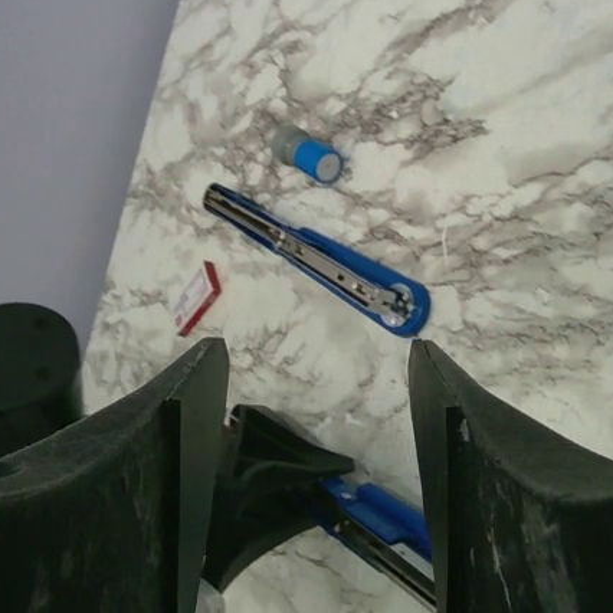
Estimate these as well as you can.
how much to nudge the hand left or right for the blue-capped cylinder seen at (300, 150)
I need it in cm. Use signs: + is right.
-2.8

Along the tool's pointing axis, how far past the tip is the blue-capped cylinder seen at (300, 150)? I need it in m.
0.311

